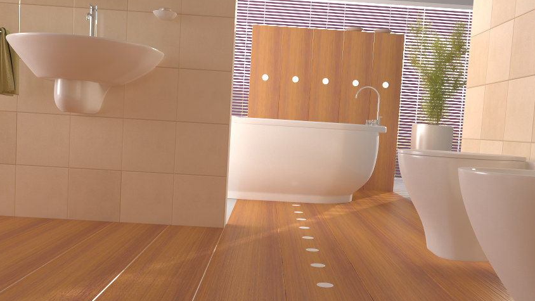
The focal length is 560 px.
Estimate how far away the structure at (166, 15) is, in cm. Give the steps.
Endpoints: (152, 12), (177, 14)
True size ≈ 12.0 cm
Size in pixels = √((177 - 152)² + (14 - 12)²) = 25 px
Distance from the camera = focal length · true size / size in pixels = 560 · 12.0 / 25 = 268.8 cm
